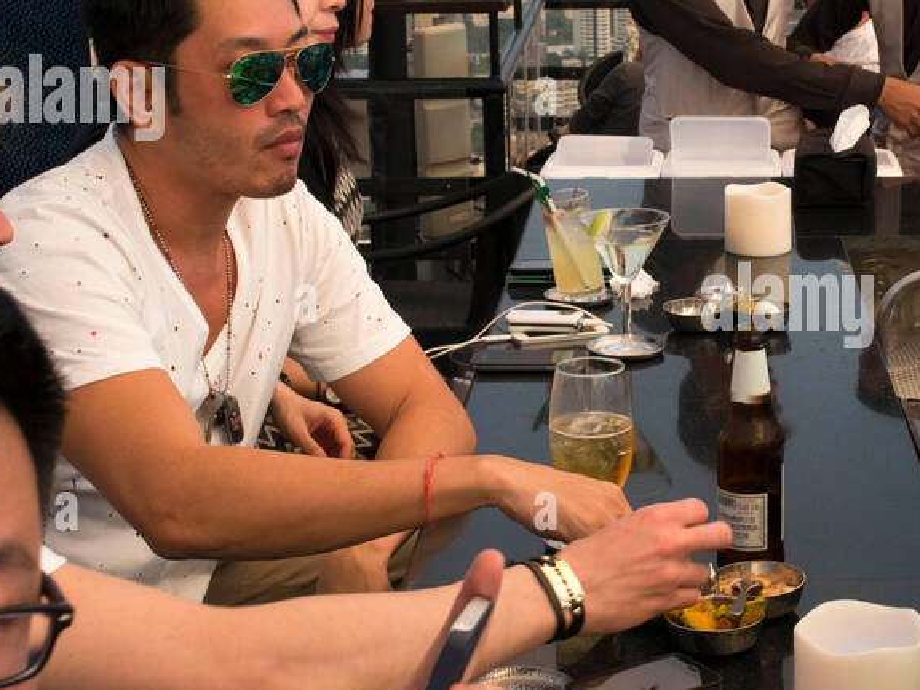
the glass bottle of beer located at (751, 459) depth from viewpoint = 1.92 m
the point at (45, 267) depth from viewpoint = 2.11 m
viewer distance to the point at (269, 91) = 2.23 m
